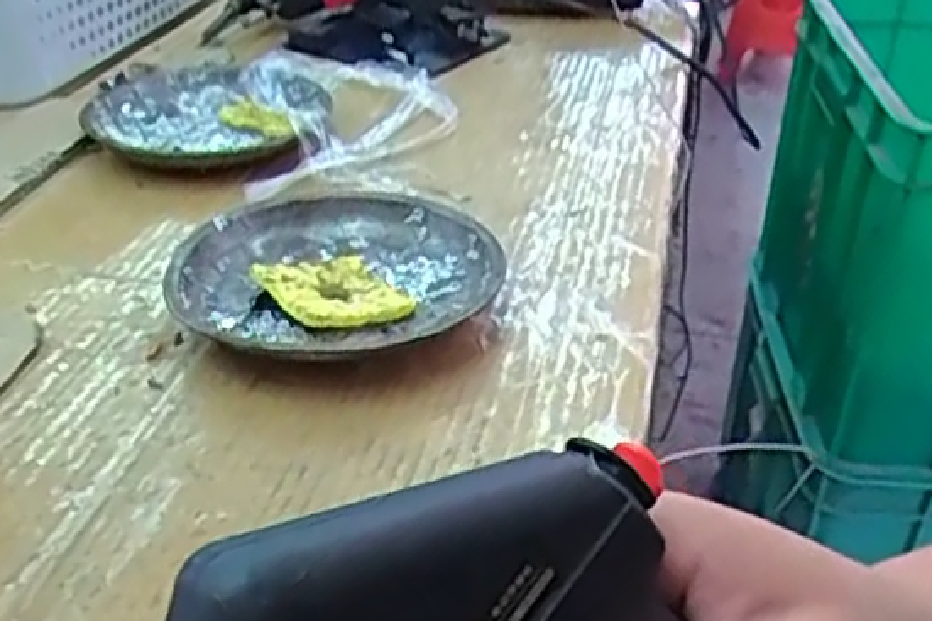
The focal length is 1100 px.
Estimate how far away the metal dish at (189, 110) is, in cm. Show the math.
Endpoints: (79, 116), (326, 116)
Actual span ≈ 15.6 cm
Span in the image = 326 - 79 = 247 px
Distance = focal length × actual span / span in the image = 1100 × 15.6 / 247 = 69.5 cm
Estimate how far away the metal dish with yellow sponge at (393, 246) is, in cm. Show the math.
Endpoints: (162, 292), (506, 257)
Actual span ≈ 16.2 cm
Span in the image = √((506 - 162)² + (292 - 257)²) = 346 px
Distance = focal length × actual span / span in the image = 1100 × 16.2 / 346 = 51.5 cm
